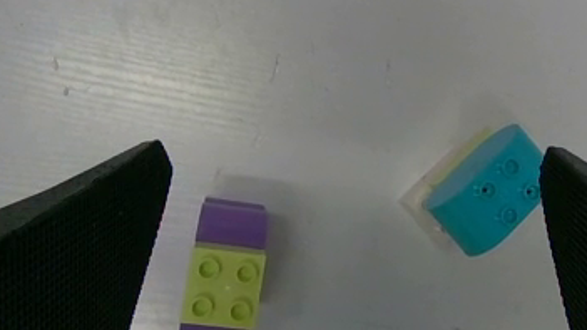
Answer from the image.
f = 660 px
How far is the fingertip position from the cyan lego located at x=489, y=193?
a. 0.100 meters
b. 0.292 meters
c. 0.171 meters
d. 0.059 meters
c
